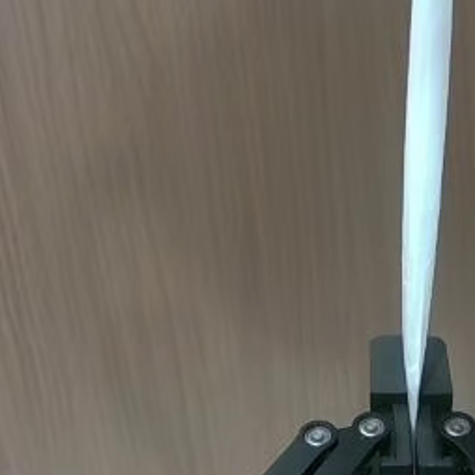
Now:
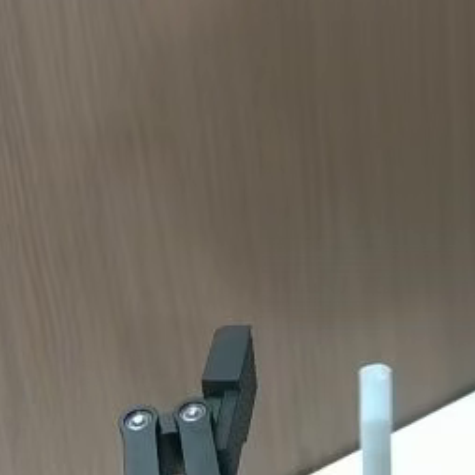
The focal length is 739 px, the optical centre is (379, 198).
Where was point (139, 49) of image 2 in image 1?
[133, 64]
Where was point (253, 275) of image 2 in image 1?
[262, 313]
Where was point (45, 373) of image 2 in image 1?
[30, 434]
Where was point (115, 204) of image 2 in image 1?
[107, 241]
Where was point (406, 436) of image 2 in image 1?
out of view
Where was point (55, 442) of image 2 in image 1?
out of view
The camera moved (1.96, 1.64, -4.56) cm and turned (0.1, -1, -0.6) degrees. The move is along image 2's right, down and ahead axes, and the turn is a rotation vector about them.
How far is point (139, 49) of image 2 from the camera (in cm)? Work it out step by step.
Match in image 1: (133, 64)
Lens distortion: small
Corrected for the turn = (133, 64) rotated by (-0.1, 1, 0.6) degrees = (149, 64)
Parallax in y = 64 - 49 = 15 px
Pixels from centre = 64 - 198 = -134 px
Depth = (focal length · move down - pixels from centre · move ahead) / parallax = (739 · 1.64 - (-134) · (-4.56)) / 15 = (1211.96 - 611.04) / 15 = 600.92 / 15 = 40.1 cm
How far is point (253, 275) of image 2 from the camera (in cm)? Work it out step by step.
Match in image 1: (262, 313)
Lens distortion: small
Corrected for the turn = (262, 313) rotated by (-0.1, 1, 0.6) degrees = (274, 313)
Parallax in y = 313 - 275 = 38 px
Pixels from centre = 313 - 198 = 115 px
Depth = (focal length · move down - pixels from centre · move ahead) / parallax = (739 · 1.64 - 115 · (-4.56)) / 38 = (1211.96 - (-524.4)) / 38 = 1736.36 / 38 = 45.7 cm
